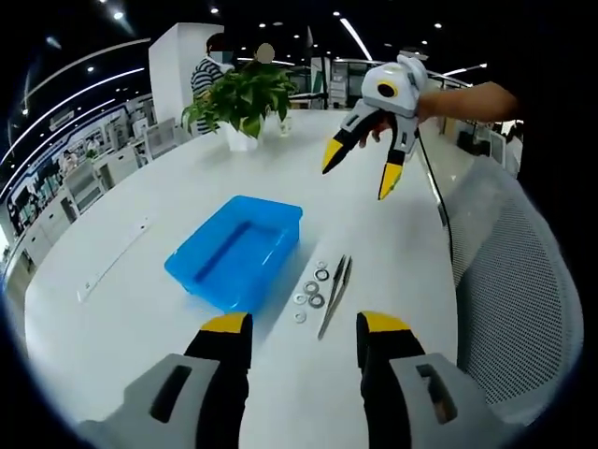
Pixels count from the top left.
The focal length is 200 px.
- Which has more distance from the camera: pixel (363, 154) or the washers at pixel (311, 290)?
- Pixel (363, 154) is farther.
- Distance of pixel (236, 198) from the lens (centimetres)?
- That's 30.5 cm.
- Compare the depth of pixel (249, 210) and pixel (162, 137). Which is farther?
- That's pixel (162, 137).
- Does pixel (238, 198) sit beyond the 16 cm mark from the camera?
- yes
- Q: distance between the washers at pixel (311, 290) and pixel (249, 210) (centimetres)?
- Close to 16.5 cm.
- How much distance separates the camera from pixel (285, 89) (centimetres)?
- 51.8 cm.
